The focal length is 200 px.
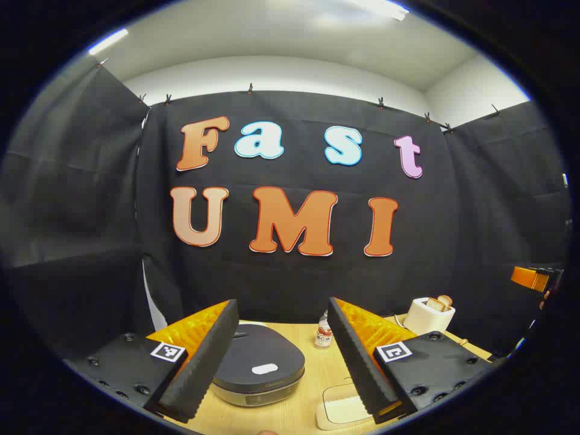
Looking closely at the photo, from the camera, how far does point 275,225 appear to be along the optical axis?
0.804 metres

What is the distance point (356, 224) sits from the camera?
830mm

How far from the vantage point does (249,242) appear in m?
0.804

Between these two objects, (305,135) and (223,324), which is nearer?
(223,324)

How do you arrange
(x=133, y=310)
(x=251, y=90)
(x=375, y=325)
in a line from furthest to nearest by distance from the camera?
(x=251, y=90) > (x=133, y=310) > (x=375, y=325)

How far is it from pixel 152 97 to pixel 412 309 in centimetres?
198.6

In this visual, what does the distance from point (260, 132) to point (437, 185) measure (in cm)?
103.4

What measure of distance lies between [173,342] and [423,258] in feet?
3.623

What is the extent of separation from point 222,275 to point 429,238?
3.520 feet

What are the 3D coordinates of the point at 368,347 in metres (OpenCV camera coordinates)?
(0.038, 0.069, 0.066)

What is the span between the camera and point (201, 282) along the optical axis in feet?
2.636

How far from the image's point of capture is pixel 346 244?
824mm

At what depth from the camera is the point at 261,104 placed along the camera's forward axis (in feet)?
2.774

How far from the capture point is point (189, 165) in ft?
2.662

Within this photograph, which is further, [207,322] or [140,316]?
[140,316]

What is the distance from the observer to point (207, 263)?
799 millimetres

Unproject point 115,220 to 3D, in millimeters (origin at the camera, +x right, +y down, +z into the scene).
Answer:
(-820, 11, 634)

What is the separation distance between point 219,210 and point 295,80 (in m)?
0.984

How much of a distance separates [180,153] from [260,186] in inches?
18.73

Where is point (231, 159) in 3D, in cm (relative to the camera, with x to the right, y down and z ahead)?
(-26.7, -30.5, 82.0)

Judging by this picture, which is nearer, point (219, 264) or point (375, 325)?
point (375, 325)

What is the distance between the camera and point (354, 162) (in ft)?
2.770

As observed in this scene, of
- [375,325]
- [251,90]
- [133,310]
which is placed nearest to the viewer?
[375,325]
